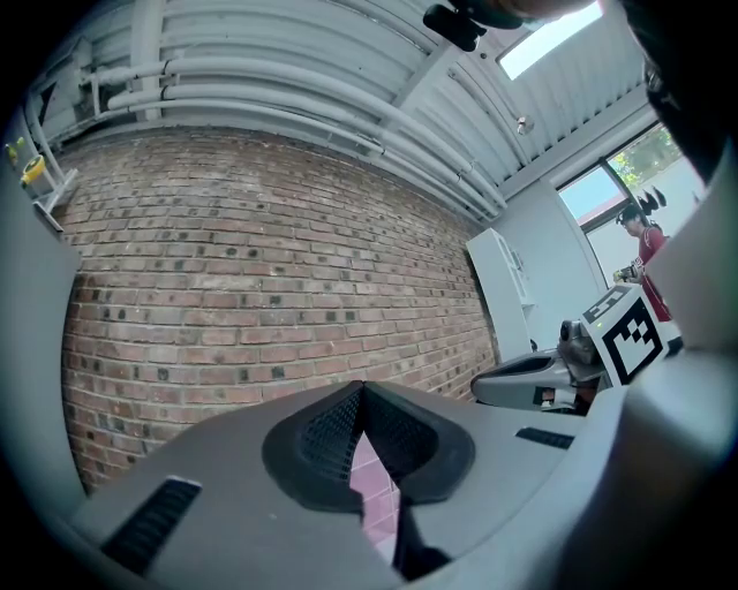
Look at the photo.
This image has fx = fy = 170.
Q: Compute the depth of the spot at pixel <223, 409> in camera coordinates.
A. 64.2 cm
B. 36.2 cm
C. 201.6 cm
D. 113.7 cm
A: B. 36.2 cm
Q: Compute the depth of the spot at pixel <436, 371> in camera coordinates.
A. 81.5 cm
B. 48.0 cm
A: A. 81.5 cm
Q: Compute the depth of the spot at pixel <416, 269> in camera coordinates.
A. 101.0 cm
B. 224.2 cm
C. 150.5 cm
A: A. 101.0 cm
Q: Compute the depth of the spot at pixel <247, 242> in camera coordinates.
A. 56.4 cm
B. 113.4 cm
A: A. 56.4 cm
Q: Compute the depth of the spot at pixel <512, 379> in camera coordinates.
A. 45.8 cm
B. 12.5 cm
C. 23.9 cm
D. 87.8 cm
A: B. 12.5 cm
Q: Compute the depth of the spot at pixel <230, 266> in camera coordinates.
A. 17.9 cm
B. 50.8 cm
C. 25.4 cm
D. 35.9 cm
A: B. 50.8 cm
